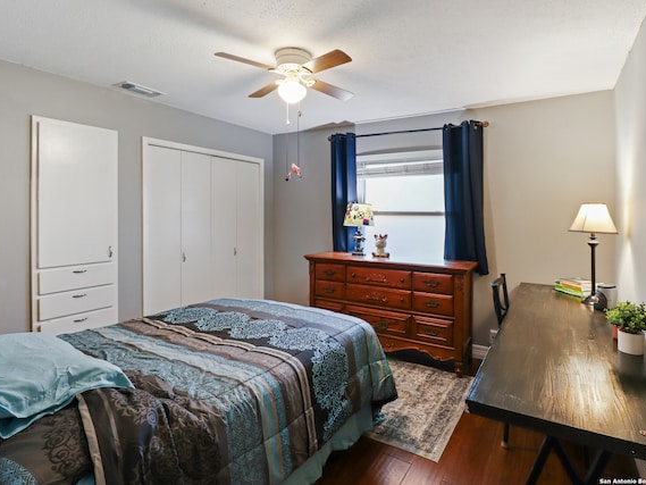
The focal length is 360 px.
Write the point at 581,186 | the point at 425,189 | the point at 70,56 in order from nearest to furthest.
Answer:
the point at 70,56 < the point at 581,186 < the point at 425,189

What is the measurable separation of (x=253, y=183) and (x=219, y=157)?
57 cm

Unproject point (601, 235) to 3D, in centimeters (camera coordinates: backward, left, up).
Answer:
(-291, -229, 6)

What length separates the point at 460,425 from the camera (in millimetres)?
2358

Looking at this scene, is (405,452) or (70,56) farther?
(70,56)

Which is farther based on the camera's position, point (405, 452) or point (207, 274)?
point (207, 274)

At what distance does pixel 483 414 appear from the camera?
114cm

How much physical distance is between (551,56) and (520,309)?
1.65 meters

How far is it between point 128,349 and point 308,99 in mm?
2520

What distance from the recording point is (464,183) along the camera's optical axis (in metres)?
3.37

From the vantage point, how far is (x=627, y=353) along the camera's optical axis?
5.00 ft

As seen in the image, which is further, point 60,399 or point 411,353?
point 411,353

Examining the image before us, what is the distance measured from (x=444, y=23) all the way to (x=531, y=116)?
1.70 meters

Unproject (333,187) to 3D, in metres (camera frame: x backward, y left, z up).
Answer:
(-4.17, -0.12, 0.63)

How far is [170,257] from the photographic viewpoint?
3737mm

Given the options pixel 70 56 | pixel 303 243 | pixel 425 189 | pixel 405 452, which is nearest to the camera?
pixel 405 452

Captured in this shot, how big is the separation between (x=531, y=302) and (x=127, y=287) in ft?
11.0

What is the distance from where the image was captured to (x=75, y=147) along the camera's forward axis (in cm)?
296

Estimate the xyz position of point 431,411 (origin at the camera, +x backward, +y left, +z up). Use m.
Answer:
(-2.52, -0.77, -1.18)

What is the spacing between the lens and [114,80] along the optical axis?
115 inches

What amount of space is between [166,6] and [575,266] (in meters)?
3.47

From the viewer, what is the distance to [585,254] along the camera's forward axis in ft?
9.80

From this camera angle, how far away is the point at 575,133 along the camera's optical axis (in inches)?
118
